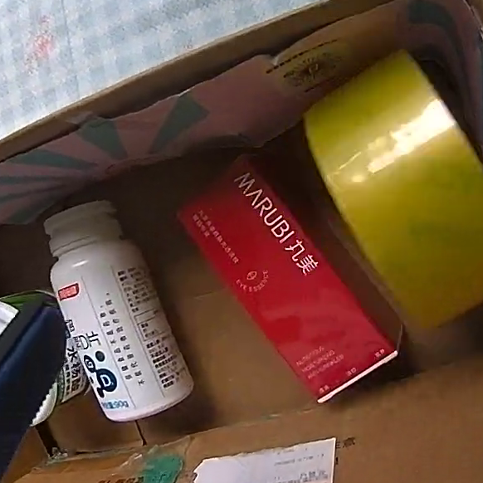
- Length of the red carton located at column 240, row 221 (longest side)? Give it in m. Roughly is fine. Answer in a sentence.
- Lengthwise, the red carton located at column 240, row 221 comes in at around 0.10 meters.
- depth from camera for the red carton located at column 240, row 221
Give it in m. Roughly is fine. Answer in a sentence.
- In this image, the depth of the red carton located at column 240, row 221 is roughly 0.21 meters.
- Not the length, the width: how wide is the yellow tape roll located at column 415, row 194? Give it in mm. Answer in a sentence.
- The yellow tape roll located at column 415, row 194 is approximately 43 millimeters in width.
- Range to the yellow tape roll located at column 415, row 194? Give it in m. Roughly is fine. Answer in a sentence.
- The range from the camera to the yellow tape roll located at column 415, row 194 is 0.14 meters.
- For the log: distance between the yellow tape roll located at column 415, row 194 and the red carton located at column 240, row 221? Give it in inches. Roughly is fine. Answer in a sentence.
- The yellow tape roll located at column 415, row 194 and the red carton located at column 240, row 221 sit about 3 inches from each other.
